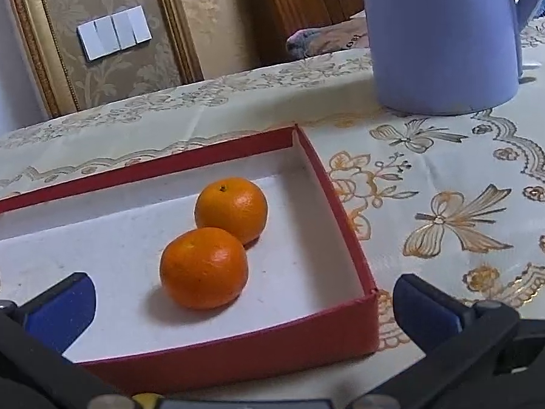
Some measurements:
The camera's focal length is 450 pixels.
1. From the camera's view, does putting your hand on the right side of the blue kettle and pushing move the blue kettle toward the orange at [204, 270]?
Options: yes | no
yes
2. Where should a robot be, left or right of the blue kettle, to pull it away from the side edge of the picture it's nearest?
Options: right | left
left
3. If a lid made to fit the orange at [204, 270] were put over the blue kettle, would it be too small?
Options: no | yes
yes
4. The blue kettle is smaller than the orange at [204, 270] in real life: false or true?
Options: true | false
false
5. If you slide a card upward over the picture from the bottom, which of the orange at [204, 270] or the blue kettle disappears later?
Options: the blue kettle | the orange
the blue kettle
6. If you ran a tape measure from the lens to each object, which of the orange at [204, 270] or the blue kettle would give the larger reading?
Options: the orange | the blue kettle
the blue kettle
